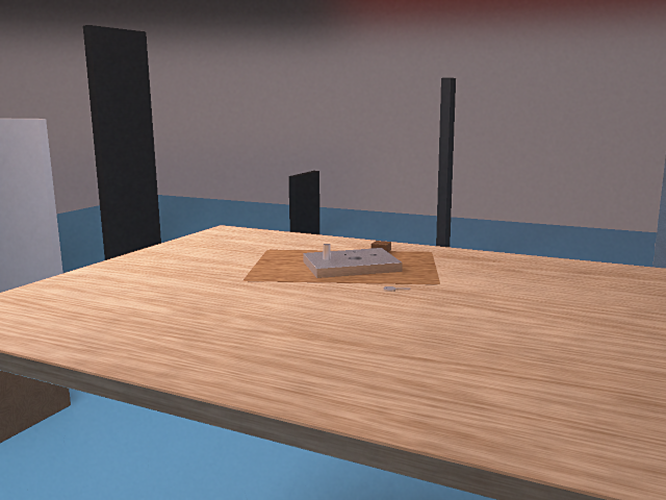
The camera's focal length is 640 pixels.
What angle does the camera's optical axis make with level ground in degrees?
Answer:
14
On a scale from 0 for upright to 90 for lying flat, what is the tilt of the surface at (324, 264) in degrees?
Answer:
88
